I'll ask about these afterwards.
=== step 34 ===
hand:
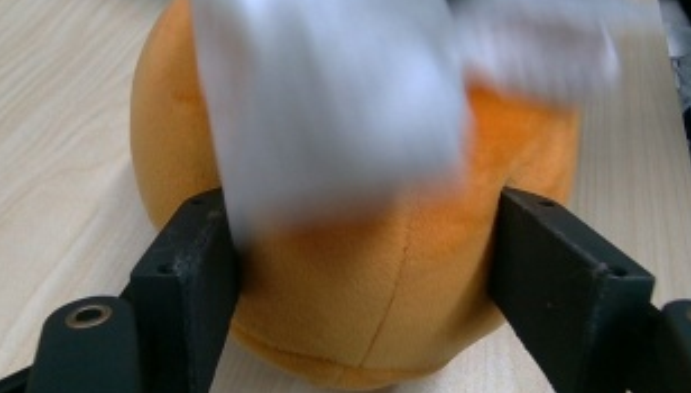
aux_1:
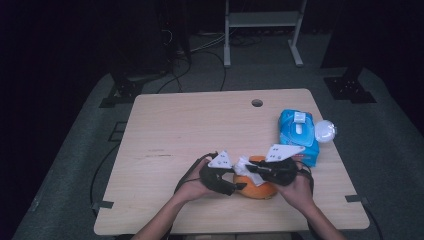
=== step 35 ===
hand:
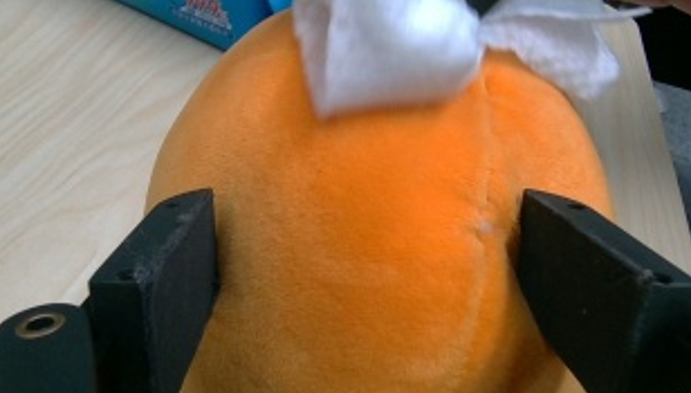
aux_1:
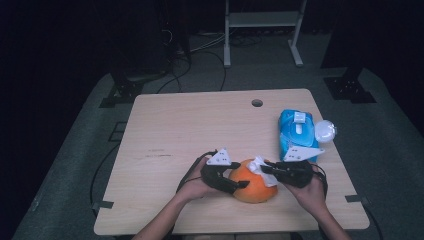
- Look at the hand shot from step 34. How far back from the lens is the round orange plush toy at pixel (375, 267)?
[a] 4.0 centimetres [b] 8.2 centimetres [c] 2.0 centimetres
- b
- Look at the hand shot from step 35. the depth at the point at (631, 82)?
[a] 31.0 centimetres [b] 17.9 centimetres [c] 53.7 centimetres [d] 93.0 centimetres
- a
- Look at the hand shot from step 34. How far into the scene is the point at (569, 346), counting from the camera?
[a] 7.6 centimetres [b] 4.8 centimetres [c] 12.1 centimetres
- a
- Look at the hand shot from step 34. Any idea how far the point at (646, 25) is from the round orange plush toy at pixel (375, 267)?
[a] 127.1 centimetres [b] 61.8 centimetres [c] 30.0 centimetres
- c
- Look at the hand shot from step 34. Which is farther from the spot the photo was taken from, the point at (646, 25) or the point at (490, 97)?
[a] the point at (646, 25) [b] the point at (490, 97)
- a
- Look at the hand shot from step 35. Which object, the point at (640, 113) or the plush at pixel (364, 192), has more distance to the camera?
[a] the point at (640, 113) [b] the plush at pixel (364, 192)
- a
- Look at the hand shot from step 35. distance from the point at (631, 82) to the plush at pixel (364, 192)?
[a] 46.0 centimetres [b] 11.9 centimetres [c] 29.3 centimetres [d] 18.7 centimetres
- c
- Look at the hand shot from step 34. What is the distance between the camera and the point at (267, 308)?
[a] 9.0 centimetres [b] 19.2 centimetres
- a
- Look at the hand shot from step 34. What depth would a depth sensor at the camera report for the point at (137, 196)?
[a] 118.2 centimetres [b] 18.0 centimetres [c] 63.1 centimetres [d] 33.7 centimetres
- b
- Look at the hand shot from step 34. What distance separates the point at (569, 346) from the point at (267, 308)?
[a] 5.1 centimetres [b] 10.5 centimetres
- a
